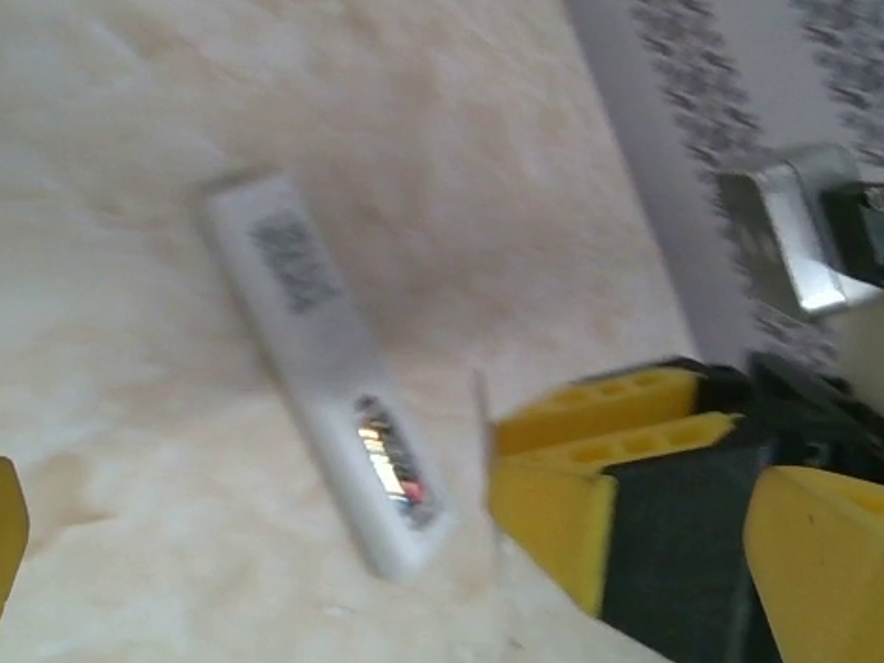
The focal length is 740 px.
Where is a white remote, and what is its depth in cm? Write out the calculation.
Position in the image: (320, 340)
Edge pixels: (243, 185), (423, 561)
Span in the image = √((423 − 243)² + (561 − 185)²) = 417 px
Physical span ≈ 17.7 cm
Depth = focal length × physical span / span in the image = 740 × 17.7 / 417 = 31.4 cm
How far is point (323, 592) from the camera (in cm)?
29.6
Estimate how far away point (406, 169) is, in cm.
43.5
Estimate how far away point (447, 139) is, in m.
0.481
